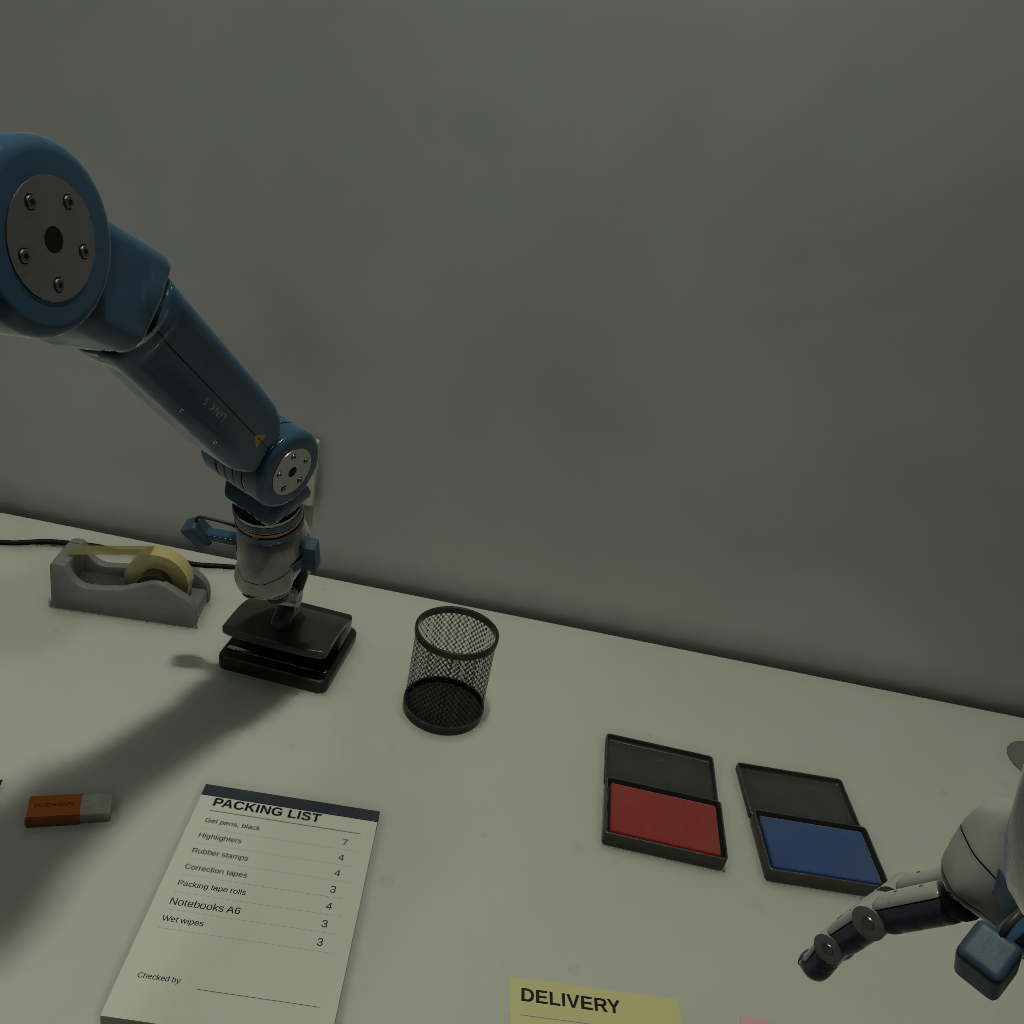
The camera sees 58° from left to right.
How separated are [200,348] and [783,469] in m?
0.658

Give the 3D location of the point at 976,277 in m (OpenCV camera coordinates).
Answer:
(0.460, -0.232, 0.921)

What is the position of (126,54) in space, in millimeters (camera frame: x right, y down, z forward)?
(-371, -440, 895)

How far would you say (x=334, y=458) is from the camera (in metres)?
1.064

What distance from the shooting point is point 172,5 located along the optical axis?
0.874m

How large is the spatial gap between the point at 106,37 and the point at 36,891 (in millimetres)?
761

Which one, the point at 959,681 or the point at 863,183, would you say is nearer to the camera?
the point at 863,183

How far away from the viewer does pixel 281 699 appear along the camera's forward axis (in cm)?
91.1

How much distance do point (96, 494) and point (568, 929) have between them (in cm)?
74.6

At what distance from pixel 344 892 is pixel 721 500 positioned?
58.0 cm

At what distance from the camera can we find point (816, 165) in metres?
0.889

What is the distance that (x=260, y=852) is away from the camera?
0.733 metres

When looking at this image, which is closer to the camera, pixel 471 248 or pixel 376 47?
pixel 376 47

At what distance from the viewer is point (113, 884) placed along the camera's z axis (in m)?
0.694

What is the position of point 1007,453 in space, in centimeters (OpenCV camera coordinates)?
(53.1, -6.3, 99.7)

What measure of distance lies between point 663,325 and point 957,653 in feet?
1.770

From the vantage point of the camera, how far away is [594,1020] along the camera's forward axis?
0.667 m

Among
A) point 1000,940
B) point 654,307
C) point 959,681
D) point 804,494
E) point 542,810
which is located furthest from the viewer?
point 959,681

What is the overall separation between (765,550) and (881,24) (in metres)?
0.537

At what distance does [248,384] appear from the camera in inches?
25.99

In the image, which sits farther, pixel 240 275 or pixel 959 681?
pixel 959 681

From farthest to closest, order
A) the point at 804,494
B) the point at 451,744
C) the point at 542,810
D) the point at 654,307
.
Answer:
the point at 804,494 > the point at 654,307 > the point at 451,744 > the point at 542,810

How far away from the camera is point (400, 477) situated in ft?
3.504
